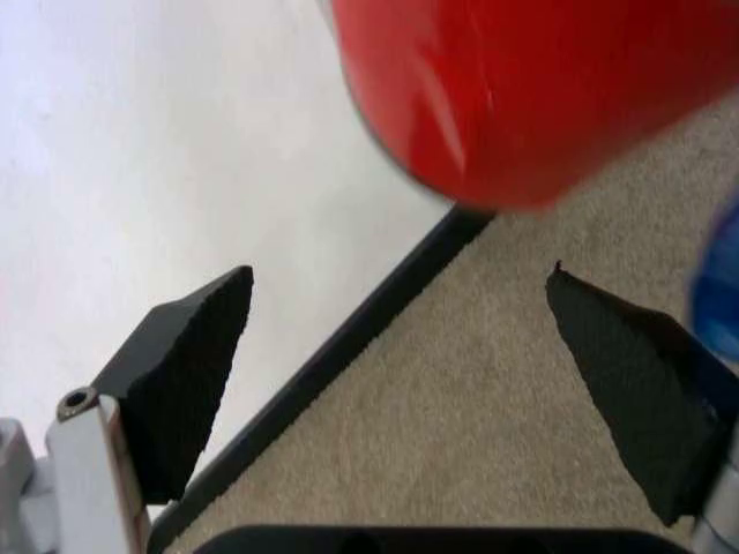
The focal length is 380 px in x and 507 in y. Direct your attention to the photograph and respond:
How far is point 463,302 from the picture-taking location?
0.46 metres

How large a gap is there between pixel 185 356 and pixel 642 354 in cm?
10.4

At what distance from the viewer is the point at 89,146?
0.32 meters

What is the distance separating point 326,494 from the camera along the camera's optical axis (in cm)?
47.1

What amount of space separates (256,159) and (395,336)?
245mm

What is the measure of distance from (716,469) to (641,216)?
0.39 metres

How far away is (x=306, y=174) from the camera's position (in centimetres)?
39.2

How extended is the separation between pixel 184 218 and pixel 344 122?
176 mm

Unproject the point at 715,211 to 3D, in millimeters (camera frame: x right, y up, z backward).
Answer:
(323, 48, -350)

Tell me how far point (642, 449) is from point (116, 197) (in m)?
0.41

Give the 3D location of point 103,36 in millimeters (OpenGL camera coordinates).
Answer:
(-208, 143, -290)

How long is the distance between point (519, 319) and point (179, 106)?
374 millimetres

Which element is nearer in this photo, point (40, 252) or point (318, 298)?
point (40, 252)

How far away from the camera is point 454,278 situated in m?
0.48

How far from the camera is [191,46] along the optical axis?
31.0 centimetres

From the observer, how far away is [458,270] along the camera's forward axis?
0.48 m

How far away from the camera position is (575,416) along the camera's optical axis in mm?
347

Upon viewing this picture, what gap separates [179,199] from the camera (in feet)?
1.19

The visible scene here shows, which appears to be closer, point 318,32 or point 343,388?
point 318,32

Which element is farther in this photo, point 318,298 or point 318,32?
point 318,298

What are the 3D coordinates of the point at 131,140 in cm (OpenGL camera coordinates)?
(-20.9, 9.3, -32.8)
